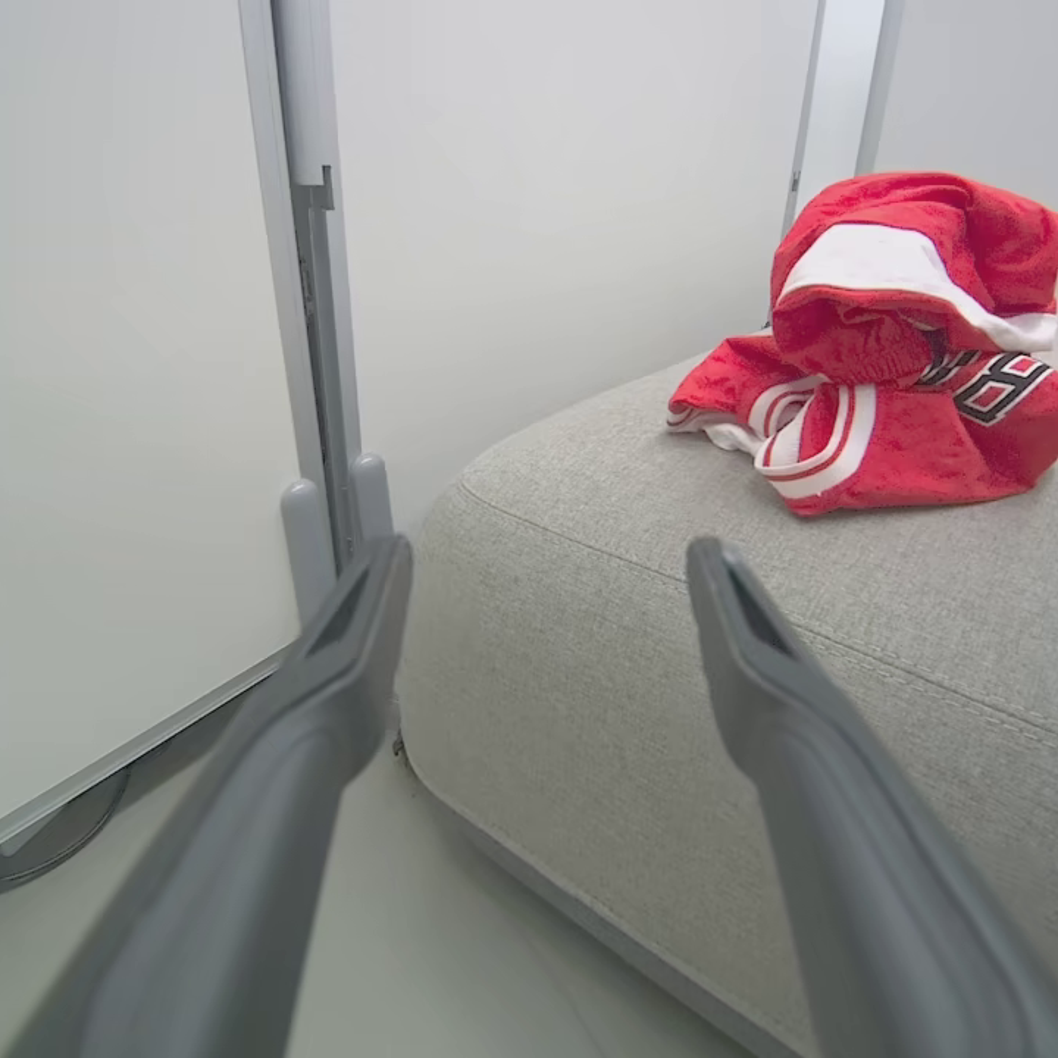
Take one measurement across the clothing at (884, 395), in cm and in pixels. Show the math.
True size ≈ 19.1 cm
Opposite edges: (805, 515), (1018, 197)
Apparent size = √((1018 − 805)² + (515 − 197)²) = 383 px
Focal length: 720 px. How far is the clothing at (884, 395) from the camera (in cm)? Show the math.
Distance from the camera = focal length × true size / apparent size = 720 × 19.1 / 383 = 35.9 cm
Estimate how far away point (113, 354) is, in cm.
49.6
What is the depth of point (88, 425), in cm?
49.4
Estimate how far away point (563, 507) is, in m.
0.408
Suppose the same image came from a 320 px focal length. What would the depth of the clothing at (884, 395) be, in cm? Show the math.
Distance from the camera = focal length × true size / apparent size = 320 × 19.1 / 383 = 16.0 cm
